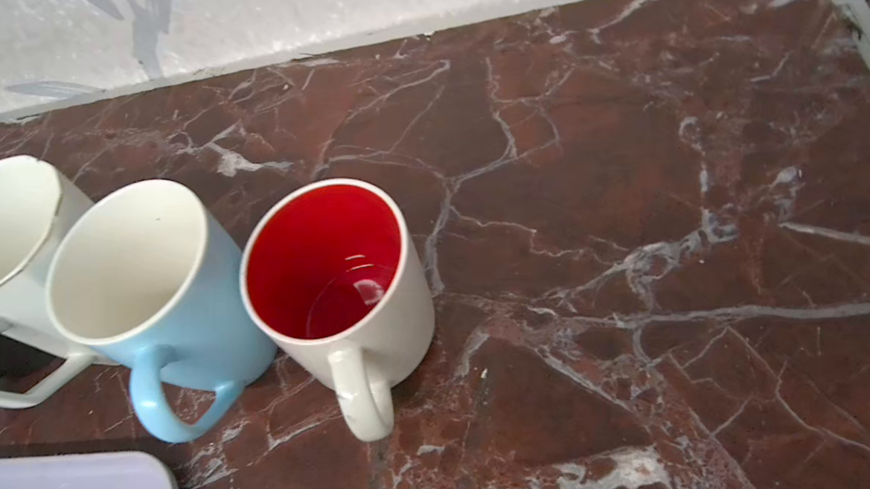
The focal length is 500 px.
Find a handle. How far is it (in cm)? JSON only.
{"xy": [361, 388], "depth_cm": 22.4}
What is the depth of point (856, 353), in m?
0.245
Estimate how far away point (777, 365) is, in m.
0.251
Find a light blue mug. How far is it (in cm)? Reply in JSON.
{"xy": [143, 280], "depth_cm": 27.7}
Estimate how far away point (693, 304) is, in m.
0.273
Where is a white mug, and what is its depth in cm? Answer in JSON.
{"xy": [331, 274], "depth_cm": 30.1}
